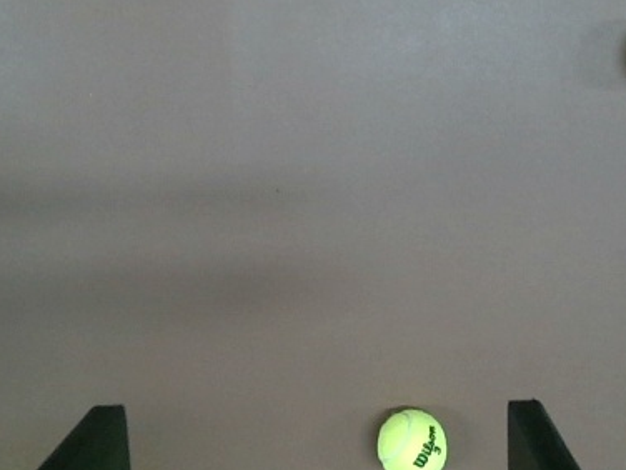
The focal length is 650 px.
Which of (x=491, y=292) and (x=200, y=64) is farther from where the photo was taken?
(x=491, y=292)

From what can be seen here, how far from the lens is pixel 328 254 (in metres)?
0.64

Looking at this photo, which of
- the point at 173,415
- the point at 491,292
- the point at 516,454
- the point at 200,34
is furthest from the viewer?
the point at 173,415

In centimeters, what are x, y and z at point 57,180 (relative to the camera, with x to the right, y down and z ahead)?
(-24.4, -5.3, 63.4)

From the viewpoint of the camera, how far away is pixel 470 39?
0.59 m

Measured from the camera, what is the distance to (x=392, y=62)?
1.952ft

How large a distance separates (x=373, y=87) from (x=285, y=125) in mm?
92

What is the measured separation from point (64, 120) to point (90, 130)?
1.04 inches

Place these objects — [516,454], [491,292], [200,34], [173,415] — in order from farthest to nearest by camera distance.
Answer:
1. [173,415]
2. [491,292]
3. [200,34]
4. [516,454]

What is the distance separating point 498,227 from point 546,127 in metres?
0.11

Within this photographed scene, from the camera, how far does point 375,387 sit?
0.67 meters

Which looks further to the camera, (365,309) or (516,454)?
(365,309)

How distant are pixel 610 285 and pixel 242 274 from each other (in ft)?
1.21

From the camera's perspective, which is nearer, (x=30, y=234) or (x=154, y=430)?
(x=30, y=234)

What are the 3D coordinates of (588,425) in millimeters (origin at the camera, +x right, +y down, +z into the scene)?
(289, 199, 671)

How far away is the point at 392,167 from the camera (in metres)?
0.62

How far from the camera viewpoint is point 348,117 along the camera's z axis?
60.9cm

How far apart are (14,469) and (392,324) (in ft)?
1.37

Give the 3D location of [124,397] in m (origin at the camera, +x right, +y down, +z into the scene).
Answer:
(-0.190, 0.163, 0.684)

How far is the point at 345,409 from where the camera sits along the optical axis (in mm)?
677

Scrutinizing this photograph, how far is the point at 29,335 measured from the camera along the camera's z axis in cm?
67.2

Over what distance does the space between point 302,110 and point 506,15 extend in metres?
0.21

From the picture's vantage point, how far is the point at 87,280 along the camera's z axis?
65.6 cm
